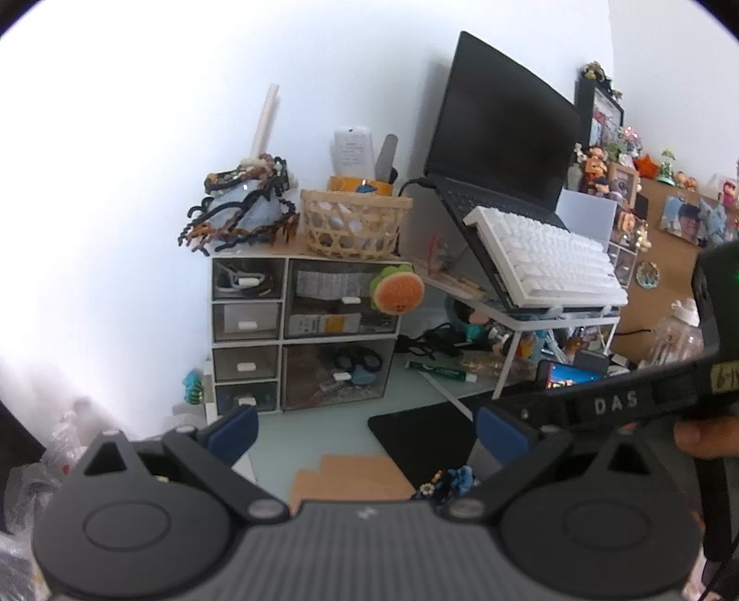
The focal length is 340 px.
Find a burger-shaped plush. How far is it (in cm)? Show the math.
Pixel: (398, 292)
Endpoints: (370, 292), (424, 288)
Apparent span = √((424 − 370)² + (292 − 288)²) = 54 px
True span ≈ 6.2 cm
Depth = focal length × true span / apparent span = 340 × 6.2 / 54 = 39.0 cm
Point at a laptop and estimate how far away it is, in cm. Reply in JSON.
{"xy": [499, 134], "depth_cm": 46.4}
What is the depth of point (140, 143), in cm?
32.2
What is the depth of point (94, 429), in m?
0.429
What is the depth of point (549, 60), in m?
0.524
